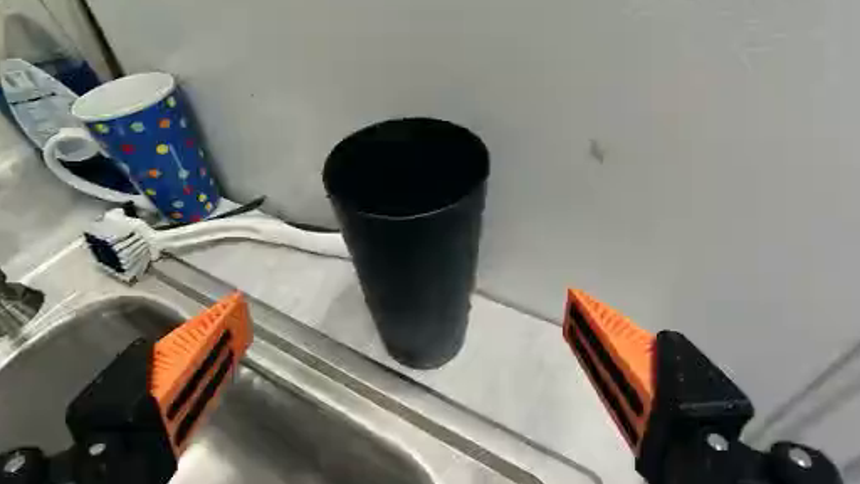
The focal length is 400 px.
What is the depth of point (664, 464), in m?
0.112
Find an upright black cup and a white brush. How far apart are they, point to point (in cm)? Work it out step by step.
Upright black cup: pixel (414, 237), depth ~ 19.0 cm
White brush: pixel (230, 234), depth ~ 39.7 cm
Difference across the image ~ 17.7 cm
Depth difference = 39.7 - 19.0 = 20.7 cm
Straight-line distance = sqrt(difference across the image**2 + depth difference**2) = sqrt(17.7**2 + 20.7**2) = 27.2 cm
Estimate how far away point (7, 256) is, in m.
0.408
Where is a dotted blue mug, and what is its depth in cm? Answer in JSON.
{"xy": [153, 148], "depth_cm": 36.4}
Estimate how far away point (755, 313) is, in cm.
22.3
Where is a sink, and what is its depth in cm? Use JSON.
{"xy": [328, 464], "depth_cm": 28.1}
